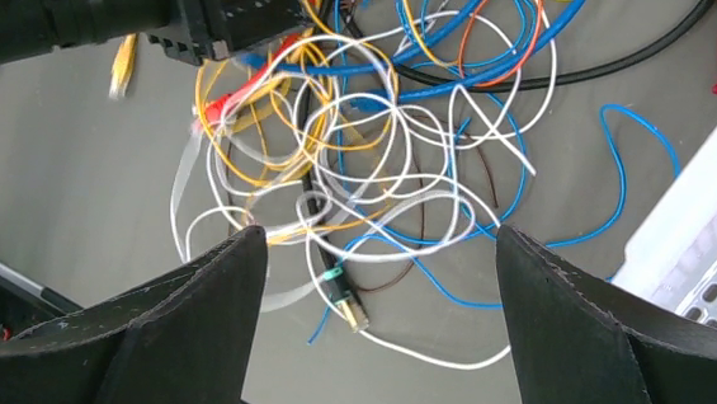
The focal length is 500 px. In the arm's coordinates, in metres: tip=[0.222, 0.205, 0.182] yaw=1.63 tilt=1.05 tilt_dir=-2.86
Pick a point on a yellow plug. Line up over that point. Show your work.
Yellow plug: at (127, 53)
Going straight down, the gripper lands at: (483, 237)
Offset right in the picture ≈ -0.294 m
Offset up in the picture ≈ 0.152 m
Picture right, in the arm's axes = (cos(yaw), sin(yaw)) = (cos(1.63), sin(1.63)) = (-0.059, 0.998)
Picture up, in the arm's axes = (-sin(yaw), cos(yaw)) = (-0.998, -0.059)
Move = offset right × picture right + offset up × picture up = -0.294 × (-0.059, 0.998) + 0.152 × (-0.998, -0.059) = (-0.134, -0.302) m
New position = tip + move = (0.222, 0.205) + (-0.134, -0.302) = (0.088, -0.097) m
Length of the move = √((-0.134)² + (-0.302)²) = 0.330 m
Lined up before the move (within 0.02 m)? 0.330 ≥ 0.02, so no
